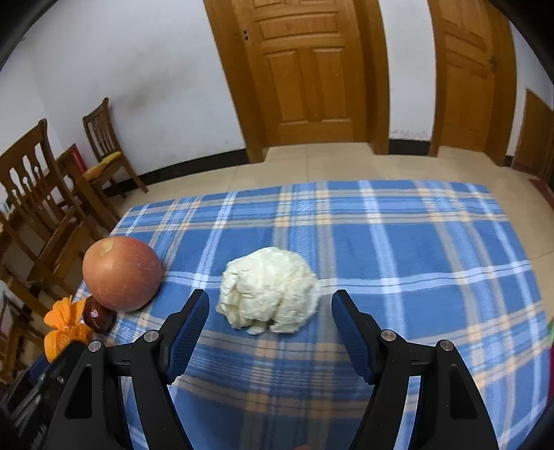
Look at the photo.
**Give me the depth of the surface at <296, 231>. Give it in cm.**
18.6

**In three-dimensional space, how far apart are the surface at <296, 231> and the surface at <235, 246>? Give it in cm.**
5.5

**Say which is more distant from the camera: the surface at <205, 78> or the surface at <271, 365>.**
surface at <205, 78>

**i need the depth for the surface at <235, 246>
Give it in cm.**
18.9

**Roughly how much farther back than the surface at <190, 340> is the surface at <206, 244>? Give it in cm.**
11.5

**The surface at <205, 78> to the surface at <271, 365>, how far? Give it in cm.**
143.2

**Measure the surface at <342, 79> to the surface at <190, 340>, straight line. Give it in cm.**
157.7

